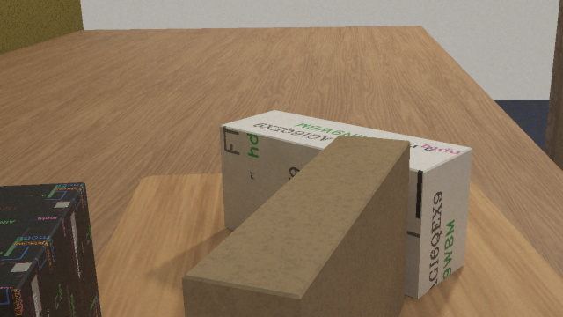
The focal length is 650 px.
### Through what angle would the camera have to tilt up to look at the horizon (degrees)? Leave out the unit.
18

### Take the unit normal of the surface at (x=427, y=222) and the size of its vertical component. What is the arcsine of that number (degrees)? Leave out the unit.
0

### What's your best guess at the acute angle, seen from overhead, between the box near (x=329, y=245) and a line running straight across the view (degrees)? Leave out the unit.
69

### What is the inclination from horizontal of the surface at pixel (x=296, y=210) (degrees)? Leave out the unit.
0

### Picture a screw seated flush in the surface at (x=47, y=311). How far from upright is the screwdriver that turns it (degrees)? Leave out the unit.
90

